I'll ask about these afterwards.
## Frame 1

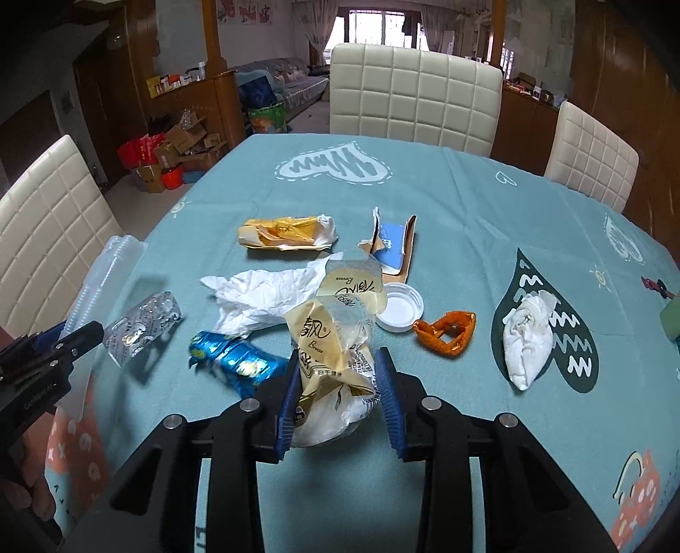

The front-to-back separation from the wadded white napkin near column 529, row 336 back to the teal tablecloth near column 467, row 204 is 14 cm.
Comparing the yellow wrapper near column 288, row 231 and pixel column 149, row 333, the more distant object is the yellow wrapper near column 288, row 231.
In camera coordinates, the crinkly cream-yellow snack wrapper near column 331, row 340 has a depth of 11 cm.
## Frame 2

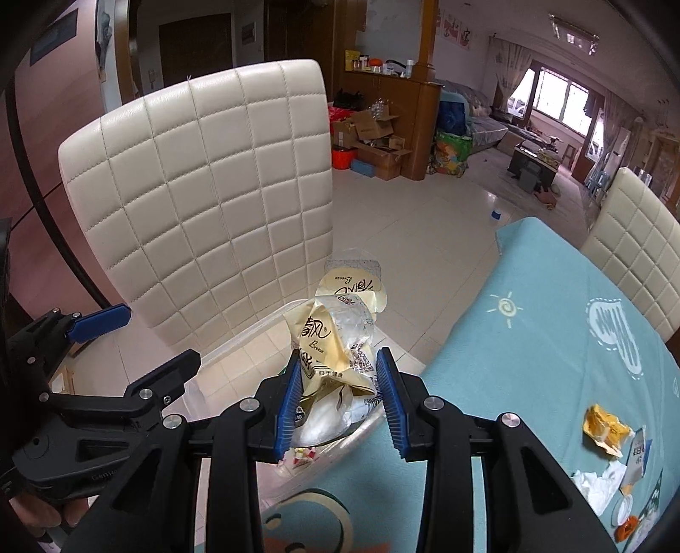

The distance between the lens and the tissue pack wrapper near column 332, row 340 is 11 cm.
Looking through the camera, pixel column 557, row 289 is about 26 cm away.
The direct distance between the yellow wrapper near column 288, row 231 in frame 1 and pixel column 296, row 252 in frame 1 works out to 2 cm.
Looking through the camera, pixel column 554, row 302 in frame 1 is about 17 cm away.
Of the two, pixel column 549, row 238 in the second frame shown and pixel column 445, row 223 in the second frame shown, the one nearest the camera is pixel column 549, row 238 in the second frame shown.
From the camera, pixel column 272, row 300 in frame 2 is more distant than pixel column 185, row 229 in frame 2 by 22 cm.
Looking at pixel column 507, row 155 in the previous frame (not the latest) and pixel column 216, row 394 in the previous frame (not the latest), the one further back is pixel column 507, row 155 in the previous frame (not the latest).
